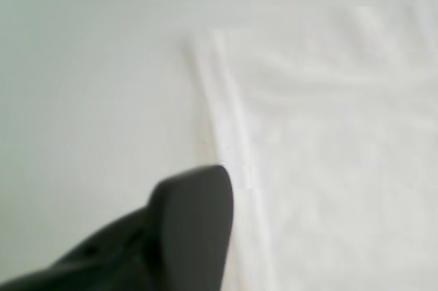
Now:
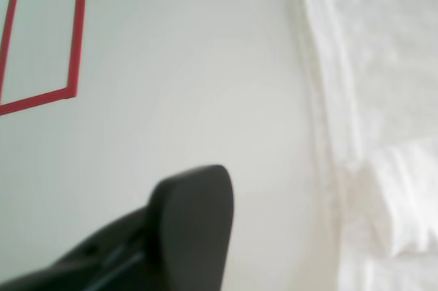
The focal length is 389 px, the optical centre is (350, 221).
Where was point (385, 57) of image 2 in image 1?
[306, 216]
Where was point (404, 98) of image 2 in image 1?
[323, 270]
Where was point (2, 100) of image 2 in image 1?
out of view
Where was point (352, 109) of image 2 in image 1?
[268, 273]
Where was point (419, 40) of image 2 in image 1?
[342, 202]
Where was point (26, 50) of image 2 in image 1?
out of view
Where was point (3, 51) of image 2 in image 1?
out of view
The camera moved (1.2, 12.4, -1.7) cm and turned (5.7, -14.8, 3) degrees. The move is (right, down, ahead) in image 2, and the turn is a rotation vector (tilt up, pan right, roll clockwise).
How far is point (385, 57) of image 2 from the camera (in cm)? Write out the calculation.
Same point in image 1: (306, 216)
Lens distortion: small
Without the rotation = (306, 216) rotated by (-5.7, 14.8, -3) degrees = (408, 255)
Shift in y = 255 - 57 = 198 px
Pixels from centre = 255 - 221 = 34 px
Depth = (focal length × move down - pixels from centre × move ahead) / shift = (389 × 12.4 - 34 × (-1.7)) / 198 = (4823.6 - (-57.8)) / 198 = 4881.4 / 198 = 24.7 cm
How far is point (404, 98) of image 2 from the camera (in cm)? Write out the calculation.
Same point in image 1: (323, 270)
Lens distortion: small
Without the rotation = (323, 270) rotated by (-5.7, 14.8, -3) degrees = (429, 310)
Shift in y = 310 - 98 = 212 px
Pixels from centre = 310 - 221 = 89 px
Depth = (focal length × move down - pixels from centre × move ahead) / shift = (389 × 12.4 - 89 × (-1.7)) / 212 = (4823.6 - (-151.3)) / 212 = 4974.9 / 212 = 23.5 cm
